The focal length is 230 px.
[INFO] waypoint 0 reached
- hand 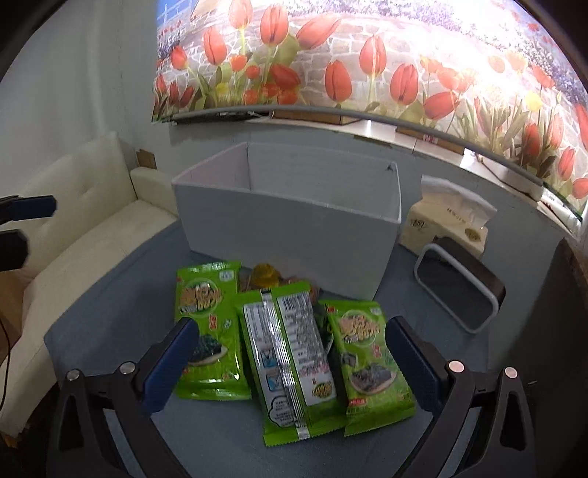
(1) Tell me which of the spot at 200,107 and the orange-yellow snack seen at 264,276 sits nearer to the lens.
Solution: The orange-yellow snack seen at 264,276.
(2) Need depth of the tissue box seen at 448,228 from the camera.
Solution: Approx. 26.6 cm.
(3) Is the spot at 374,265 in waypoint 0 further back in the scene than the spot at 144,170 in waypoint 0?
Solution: Nope.
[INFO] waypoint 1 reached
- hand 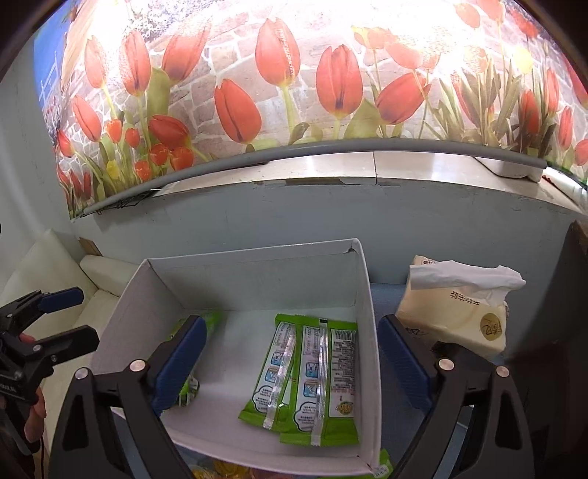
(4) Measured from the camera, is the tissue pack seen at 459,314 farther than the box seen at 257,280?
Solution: Nope.
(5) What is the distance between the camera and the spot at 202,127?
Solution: Approx. 28.7 cm.
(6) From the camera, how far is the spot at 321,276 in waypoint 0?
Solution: Approx. 26.7 cm.
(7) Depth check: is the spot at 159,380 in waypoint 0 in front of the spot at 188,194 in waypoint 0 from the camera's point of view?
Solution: Yep.
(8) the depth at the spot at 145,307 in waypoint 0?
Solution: Approx. 25.6 cm.
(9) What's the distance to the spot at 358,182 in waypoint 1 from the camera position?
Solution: Approx. 31.2 cm.
